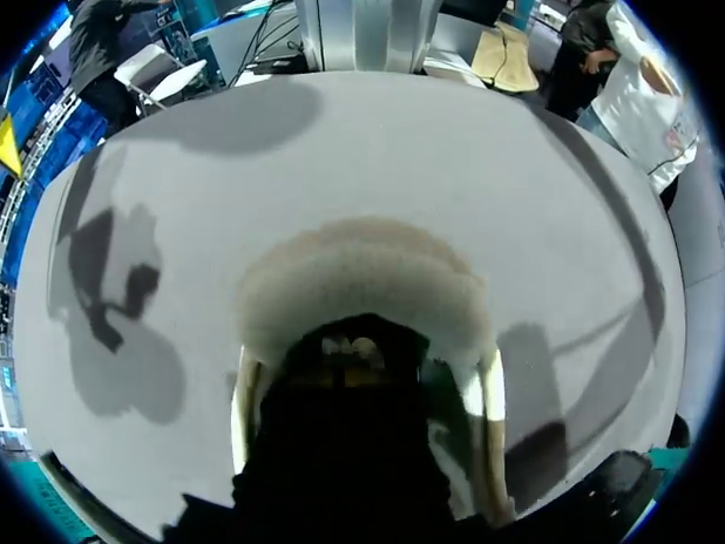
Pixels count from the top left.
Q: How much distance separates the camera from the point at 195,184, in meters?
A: Close to 0.170 m.
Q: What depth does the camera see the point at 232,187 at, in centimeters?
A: 16.9 cm, roughly.
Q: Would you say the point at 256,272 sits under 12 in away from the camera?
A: Yes.
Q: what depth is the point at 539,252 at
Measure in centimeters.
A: Looks like 16.4 cm.
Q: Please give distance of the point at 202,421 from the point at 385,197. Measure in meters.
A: ~0.202 m
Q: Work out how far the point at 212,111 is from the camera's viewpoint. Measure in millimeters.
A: Close to 202 mm.
